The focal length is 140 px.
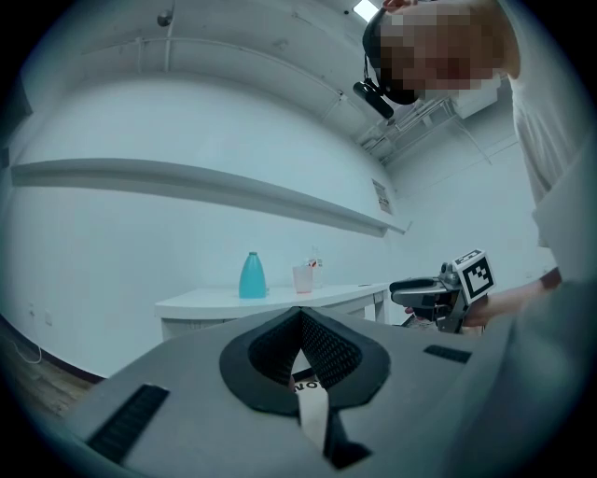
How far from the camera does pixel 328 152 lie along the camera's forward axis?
1631 millimetres

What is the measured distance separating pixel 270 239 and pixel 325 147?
1417mm

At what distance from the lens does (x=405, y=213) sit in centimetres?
240.9

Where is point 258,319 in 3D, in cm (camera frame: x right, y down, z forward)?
(-2.8, 5.4, 8.4)

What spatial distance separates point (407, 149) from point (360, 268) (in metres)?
2.99

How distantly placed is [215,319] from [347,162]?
7.133 ft

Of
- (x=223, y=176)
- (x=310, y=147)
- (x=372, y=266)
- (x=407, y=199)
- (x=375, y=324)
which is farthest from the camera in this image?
(x=407, y=199)

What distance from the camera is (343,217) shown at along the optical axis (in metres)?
1.62

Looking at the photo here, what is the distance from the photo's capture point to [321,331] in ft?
0.26

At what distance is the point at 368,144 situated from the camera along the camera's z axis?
2397 mm

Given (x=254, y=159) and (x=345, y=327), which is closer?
(x=345, y=327)

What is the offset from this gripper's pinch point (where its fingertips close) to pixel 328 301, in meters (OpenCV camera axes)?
(0.072, 0.125, 0.271)

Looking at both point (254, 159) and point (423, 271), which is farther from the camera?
point (423, 271)

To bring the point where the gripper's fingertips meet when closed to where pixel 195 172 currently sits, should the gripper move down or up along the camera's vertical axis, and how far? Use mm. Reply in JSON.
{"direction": "up", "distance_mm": 515}

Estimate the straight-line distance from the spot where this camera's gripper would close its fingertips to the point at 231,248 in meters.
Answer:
0.92

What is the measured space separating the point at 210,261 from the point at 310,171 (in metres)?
1.17

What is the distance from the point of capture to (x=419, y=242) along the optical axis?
2.12 meters

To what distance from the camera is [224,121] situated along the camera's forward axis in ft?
3.13

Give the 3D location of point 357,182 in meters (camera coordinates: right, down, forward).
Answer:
(0.777, -0.773, 1.778)

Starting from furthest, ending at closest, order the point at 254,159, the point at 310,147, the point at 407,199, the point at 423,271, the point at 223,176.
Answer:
the point at 407,199, the point at 423,271, the point at 310,147, the point at 254,159, the point at 223,176

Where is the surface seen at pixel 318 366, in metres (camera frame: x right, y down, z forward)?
(0.012, 0.087, 0.077)

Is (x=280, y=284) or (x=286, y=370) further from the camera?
(x=280, y=284)

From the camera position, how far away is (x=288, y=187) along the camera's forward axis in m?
1.10

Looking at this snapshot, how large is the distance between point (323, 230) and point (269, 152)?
0.88 meters

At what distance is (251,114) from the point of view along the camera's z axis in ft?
3.75

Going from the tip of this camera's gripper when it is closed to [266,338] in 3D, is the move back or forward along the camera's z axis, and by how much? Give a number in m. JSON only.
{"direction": "back", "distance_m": 0.041}

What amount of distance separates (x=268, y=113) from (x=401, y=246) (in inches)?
112.12
